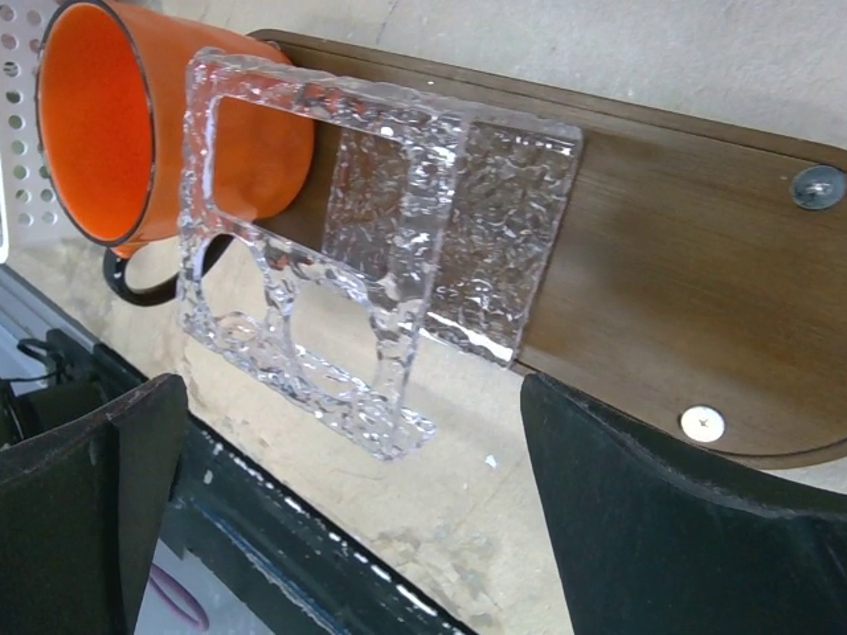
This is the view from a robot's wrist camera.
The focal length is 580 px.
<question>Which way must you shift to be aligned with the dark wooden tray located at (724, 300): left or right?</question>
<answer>Right.</answer>
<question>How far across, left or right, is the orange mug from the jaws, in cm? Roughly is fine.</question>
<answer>Left by 11 centimetres.</answer>
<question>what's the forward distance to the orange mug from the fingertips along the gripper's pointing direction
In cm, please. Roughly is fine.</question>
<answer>About 15 centimetres.</answer>
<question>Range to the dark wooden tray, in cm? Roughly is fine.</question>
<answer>About 17 centimetres.</answer>
